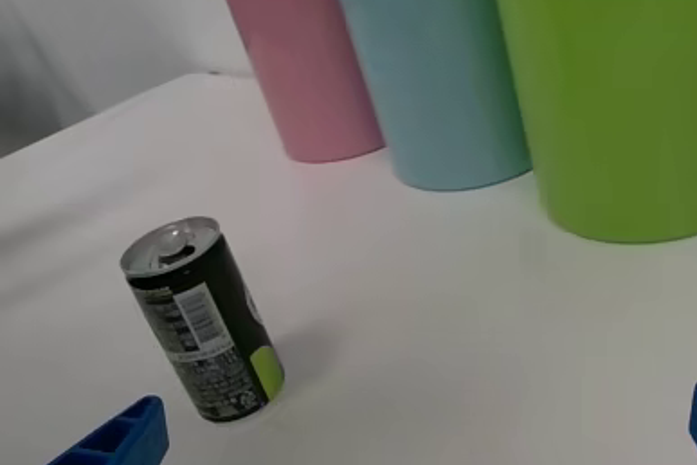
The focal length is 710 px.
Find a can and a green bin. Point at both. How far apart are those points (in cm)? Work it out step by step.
Can: at (190, 285), depth ≈ 34.4 cm
Green bin: at (629, 6), depth ≈ 36.7 cm
Difference in the image plane ≈ 26.2 cm
Depth difference = 36.7 − 34.4 = 2.3 cm
Distance = √(difference in the image plane² + depth difference²) = √(26.2² + 2.3²) = 26.3 cm
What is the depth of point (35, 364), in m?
0.487
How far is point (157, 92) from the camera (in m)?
1.077
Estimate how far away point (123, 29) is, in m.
1.248
